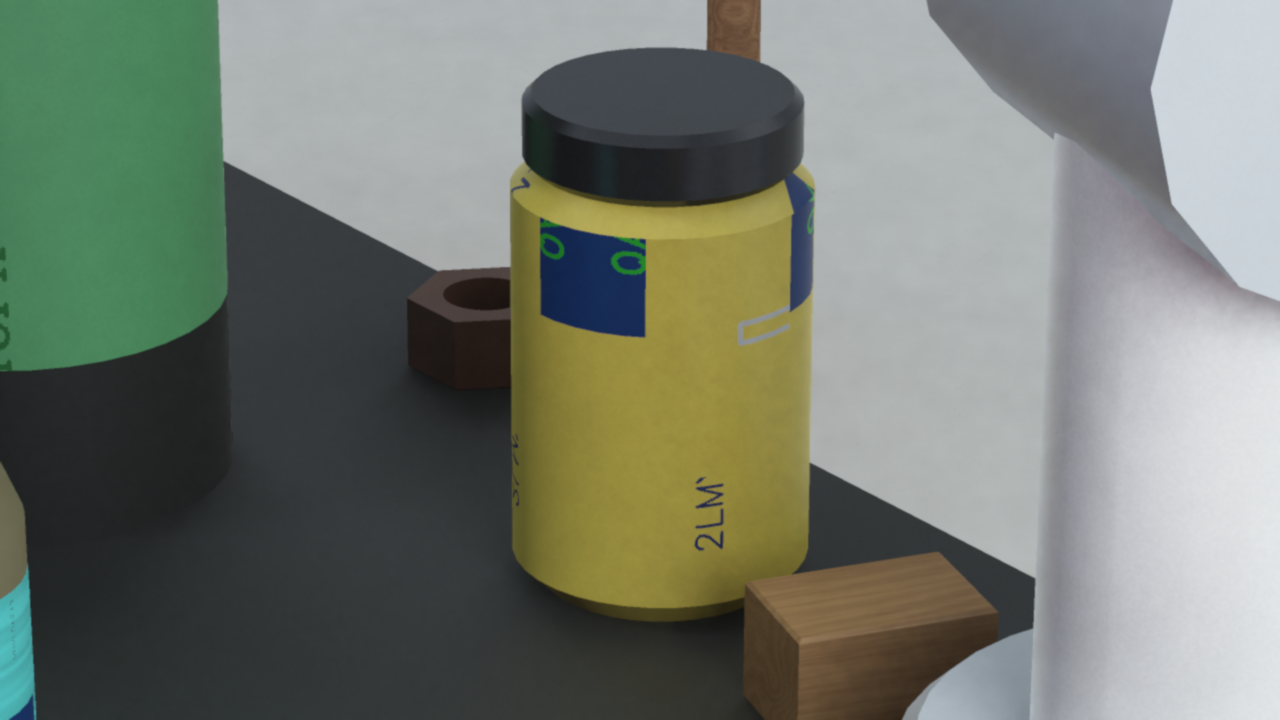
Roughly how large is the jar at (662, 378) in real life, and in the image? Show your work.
True size: about 11.7 cm
Edges: (662, 47), (662, 620)
Size in the image = 620 - 47 = 573 px
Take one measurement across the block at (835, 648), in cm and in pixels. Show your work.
True size: about 5.1 cm
Edges: (744, 663), (997, 623)
Size in the image = sqrt((997 - 744)^2 + (663 - 623)^2) = 256 px
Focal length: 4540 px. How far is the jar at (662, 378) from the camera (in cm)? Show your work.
Depth = focal length * true size / size in the image = 4540 * 11.7 / 573 = 92.7 cm
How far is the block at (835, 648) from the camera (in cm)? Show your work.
Depth = focal length * true size / size in the image = 4540 * 5.1 / 256 = 90.4 cm
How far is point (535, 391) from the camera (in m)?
0.917
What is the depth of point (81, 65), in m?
0.925
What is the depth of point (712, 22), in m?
2.555
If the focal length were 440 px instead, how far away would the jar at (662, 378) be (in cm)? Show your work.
Depth = focal length * true size / size in the image = 440 * 11.7 / 573 = 9.0 cm
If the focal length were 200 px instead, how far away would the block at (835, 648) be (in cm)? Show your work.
Depth = focal length * true size / size in the image = 200 * 5.1 / 256 = 4.0 cm
